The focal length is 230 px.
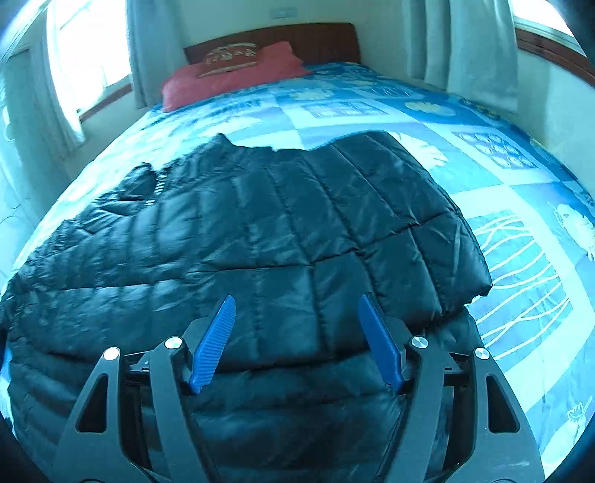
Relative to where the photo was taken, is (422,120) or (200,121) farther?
(200,121)

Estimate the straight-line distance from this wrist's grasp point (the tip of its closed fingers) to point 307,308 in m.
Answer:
0.007

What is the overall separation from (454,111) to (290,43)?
122.5 cm

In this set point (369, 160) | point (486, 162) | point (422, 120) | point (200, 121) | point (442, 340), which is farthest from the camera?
point (200, 121)

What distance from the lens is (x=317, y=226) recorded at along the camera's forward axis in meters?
0.171

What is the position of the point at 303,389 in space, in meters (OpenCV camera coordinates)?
(0.003, 0.077, 0.100)

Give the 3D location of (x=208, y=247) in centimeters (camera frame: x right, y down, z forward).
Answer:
(-7.1, 0.6, 17.0)

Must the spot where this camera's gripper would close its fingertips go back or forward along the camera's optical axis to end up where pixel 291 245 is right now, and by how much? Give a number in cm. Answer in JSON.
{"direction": "forward", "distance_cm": 3.5}

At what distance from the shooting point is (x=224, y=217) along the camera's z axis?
0.621 ft

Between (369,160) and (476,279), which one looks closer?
(476,279)

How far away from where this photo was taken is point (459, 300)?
0.355 feet

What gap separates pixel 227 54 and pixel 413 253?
1.332 m

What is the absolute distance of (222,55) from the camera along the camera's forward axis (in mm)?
883

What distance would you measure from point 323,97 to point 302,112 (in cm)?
17.2

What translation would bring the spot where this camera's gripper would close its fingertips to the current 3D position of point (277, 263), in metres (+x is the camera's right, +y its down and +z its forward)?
(-0.015, -0.020, 0.027)

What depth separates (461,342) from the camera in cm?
9.8

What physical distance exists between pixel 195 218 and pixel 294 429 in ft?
0.589

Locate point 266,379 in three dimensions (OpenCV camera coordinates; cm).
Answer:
(-1.7, 7.5, 10.4)

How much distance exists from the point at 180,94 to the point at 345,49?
43.25 inches

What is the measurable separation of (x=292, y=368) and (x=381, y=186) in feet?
0.474

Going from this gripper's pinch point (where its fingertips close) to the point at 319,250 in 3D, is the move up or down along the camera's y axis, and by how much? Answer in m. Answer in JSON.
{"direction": "up", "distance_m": 0.029}

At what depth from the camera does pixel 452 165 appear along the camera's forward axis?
24.5 centimetres

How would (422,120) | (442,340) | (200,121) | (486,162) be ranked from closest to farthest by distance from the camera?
(442,340) < (486,162) < (422,120) < (200,121)

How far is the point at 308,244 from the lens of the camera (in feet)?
0.534

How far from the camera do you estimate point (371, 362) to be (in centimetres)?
10.4

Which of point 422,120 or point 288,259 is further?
point 422,120

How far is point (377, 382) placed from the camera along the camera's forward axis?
9.6 centimetres
